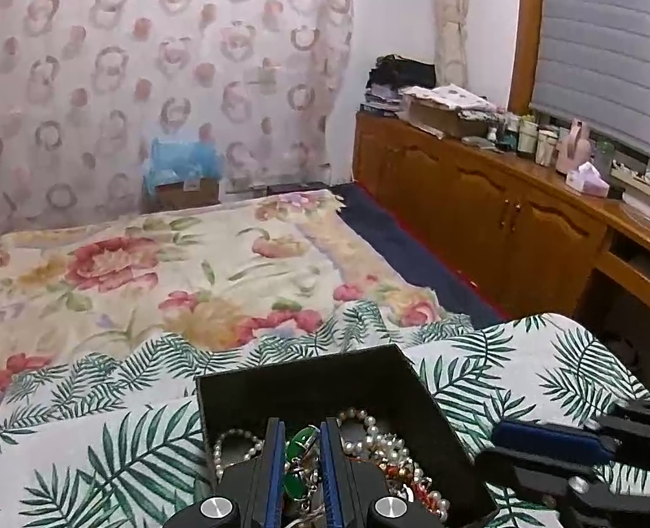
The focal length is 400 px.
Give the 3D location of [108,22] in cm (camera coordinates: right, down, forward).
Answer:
(-95.1, -117.0, 139.5)

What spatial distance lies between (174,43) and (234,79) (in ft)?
1.186

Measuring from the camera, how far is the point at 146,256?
101.5 cm

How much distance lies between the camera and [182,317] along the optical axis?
775mm

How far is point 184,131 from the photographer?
1837 mm

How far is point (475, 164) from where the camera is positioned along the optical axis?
59.99 inches

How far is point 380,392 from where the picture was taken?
0.255 m

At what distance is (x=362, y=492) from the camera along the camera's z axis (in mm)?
80

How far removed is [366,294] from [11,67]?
6.042ft

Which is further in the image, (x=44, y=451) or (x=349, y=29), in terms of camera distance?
(x=349, y=29)

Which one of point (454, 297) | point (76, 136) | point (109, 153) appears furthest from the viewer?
point (109, 153)

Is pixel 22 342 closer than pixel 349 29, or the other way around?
pixel 22 342

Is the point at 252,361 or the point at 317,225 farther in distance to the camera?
the point at 317,225

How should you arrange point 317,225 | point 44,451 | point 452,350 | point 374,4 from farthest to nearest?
point 374,4 > point 317,225 > point 452,350 > point 44,451

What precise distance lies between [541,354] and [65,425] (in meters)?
0.417

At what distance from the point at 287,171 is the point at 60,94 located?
4.125 ft

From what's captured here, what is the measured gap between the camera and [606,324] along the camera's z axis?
4.490ft

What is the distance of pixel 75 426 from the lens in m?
0.221

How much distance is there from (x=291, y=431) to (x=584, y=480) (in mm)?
188

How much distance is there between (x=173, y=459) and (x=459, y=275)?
0.973 m

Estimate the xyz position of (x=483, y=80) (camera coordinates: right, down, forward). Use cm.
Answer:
(83.7, -100.3, 184.0)

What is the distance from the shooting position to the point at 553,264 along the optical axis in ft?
4.109

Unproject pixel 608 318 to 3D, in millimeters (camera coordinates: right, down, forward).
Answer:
(1203, 172, 1365)
